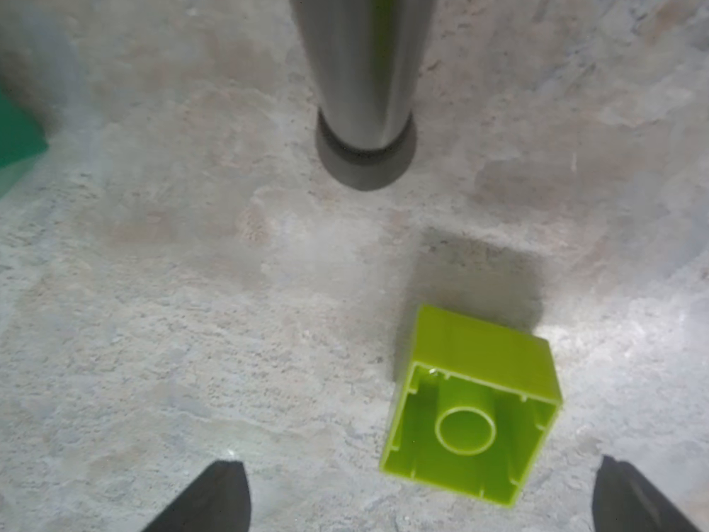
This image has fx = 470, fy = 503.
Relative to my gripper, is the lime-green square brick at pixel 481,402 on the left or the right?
right

